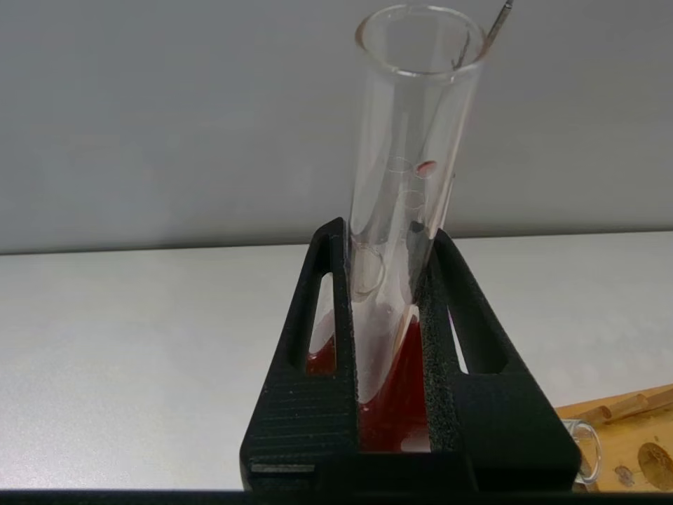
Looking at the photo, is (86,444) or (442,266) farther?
(86,444)

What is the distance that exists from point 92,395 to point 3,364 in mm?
56

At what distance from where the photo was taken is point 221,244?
1.157ft

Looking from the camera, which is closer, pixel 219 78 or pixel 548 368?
pixel 219 78

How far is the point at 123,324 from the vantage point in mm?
297

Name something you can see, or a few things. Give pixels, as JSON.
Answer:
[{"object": "tube", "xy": [411, 105]}]

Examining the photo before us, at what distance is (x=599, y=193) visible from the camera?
0.40 m

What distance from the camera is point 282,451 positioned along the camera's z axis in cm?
6.9

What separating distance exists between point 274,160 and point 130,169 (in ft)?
0.28

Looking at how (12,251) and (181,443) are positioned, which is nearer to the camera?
(181,443)

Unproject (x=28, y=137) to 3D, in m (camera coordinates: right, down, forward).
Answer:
(-0.162, -0.060, 0.236)

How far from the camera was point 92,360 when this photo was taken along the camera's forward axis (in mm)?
280

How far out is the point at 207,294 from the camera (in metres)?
0.32

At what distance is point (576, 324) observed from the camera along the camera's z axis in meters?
0.38

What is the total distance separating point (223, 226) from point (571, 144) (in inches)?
10.52

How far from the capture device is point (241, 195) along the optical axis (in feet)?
1.02

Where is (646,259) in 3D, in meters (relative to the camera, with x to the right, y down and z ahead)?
(0.316, 0.007, 0.454)

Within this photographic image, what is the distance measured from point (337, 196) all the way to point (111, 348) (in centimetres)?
18.2
